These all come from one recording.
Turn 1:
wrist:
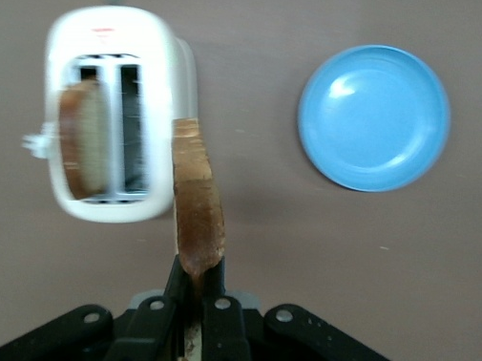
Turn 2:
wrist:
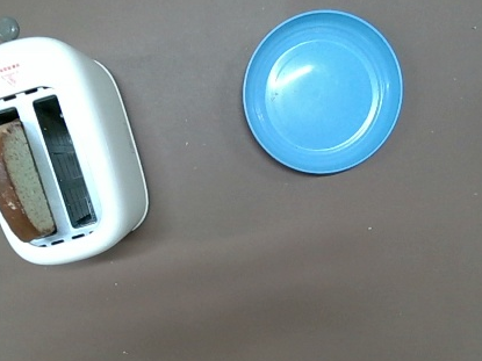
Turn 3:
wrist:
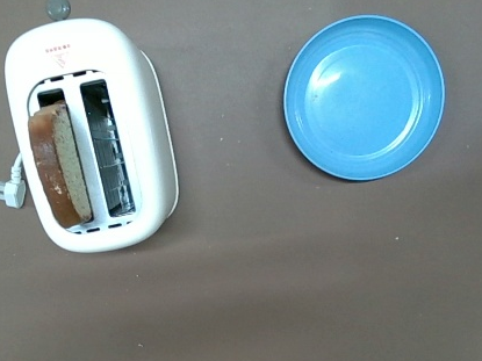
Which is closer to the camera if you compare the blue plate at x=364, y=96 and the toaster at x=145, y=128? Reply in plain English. Of the blue plate at x=364, y=96 and the toaster at x=145, y=128, nearest the camera position is the toaster.
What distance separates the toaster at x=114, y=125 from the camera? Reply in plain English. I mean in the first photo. The camera sees the toaster at x=114, y=125 at a depth of 37.5 cm.
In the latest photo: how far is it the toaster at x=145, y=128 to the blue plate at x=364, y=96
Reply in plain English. In the real scene, the toaster at x=145, y=128 and the blue plate at x=364, y=96 are separated by 29.9 cm, point to point.
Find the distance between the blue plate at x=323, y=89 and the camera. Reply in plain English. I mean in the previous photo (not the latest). The distance from the camera to the blue plate at x=323, y=89 is 57.2 cm.
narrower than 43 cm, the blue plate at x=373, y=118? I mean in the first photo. Yes
